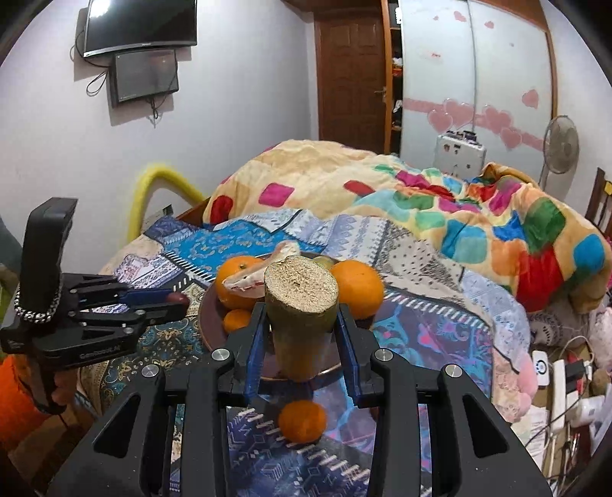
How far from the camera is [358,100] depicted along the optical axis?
213.9 cm

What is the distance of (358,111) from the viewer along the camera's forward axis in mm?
2222

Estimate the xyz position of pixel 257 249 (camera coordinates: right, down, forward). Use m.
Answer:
(-0.065, -0.006, 0.369)

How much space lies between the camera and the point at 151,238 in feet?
1.964

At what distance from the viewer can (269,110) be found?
1.844 m

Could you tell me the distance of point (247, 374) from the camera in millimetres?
72

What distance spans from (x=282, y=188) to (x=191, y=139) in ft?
3.381

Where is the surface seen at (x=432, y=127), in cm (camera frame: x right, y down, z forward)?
(108.0, -102.7, 149.6)

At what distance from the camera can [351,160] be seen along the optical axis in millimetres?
864

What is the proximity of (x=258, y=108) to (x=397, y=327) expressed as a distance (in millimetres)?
2014

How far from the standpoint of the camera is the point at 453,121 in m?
1.372

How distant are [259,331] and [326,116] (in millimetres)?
2882

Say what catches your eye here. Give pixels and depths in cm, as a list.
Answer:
- yellow-green corn-cob-like cylinder [300,306]: 10.2 cm
- red fruit [179,297]: 20.1 cm

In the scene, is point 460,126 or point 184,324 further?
point 460,126

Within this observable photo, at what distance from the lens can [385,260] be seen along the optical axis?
40.1 centimetres

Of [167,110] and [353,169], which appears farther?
[167,110]

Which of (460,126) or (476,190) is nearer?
(476,190)

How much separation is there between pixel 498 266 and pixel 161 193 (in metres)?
1.527
